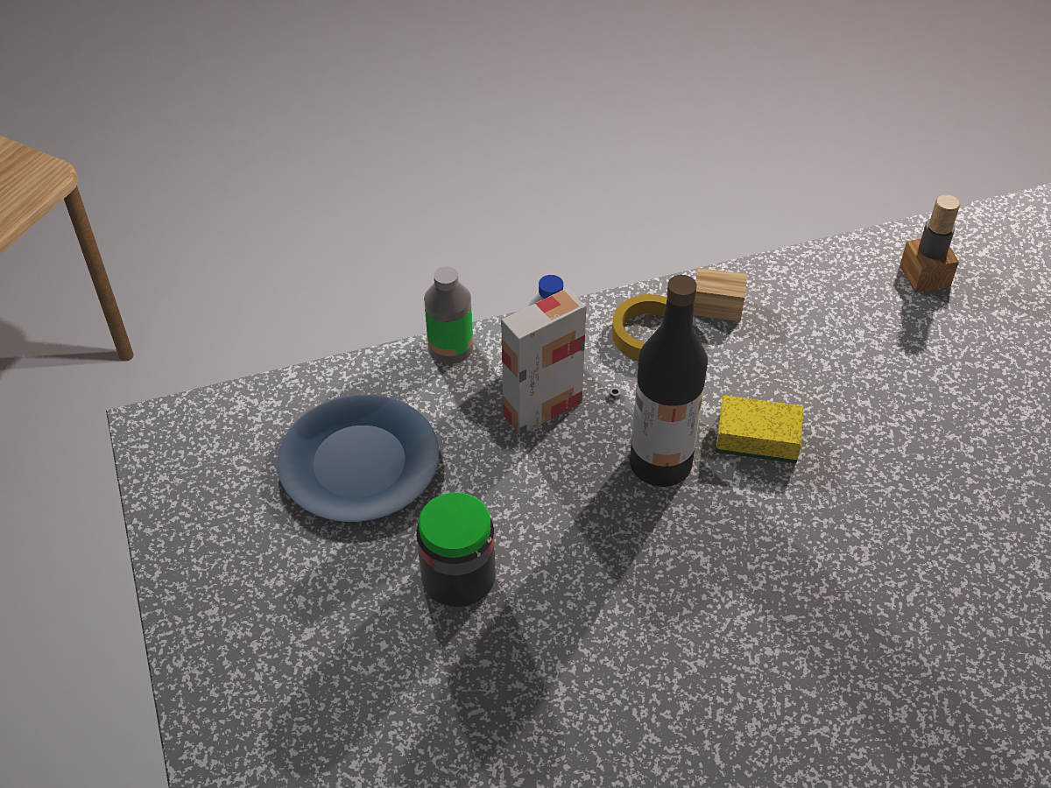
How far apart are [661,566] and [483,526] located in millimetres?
230

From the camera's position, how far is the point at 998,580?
1510mm

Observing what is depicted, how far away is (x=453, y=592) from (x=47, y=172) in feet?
4.023

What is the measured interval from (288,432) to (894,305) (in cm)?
81.6

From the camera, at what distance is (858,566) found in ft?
4.995

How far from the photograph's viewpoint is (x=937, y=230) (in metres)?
1.746

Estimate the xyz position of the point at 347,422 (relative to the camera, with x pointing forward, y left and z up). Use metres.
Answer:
(1.653, 0.220, -0.035)

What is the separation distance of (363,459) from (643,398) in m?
0.357

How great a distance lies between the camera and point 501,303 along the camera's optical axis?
8.834 ft

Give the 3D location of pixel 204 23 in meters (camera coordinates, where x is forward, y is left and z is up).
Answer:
(3.328, 0.799, 0.923)

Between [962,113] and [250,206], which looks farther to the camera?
[962,113]

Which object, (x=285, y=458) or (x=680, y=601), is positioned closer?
(x=680, y=601)

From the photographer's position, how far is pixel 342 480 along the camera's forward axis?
5.244 ft

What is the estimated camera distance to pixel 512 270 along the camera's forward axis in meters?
2.753

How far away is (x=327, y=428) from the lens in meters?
1.646

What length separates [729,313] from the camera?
1.765 meters

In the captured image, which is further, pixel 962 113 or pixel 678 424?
pixel 962 113

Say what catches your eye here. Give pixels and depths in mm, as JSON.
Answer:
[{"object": "block", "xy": [720, 294], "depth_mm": 1742}]
